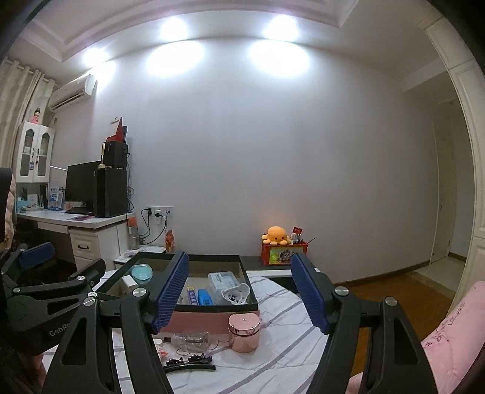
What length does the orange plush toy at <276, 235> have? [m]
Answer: 0.192 m
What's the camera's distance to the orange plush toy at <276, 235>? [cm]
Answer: 130.9 cm
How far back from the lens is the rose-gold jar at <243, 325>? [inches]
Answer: 8.6 in
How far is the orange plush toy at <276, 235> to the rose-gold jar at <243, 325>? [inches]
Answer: 44.2 in
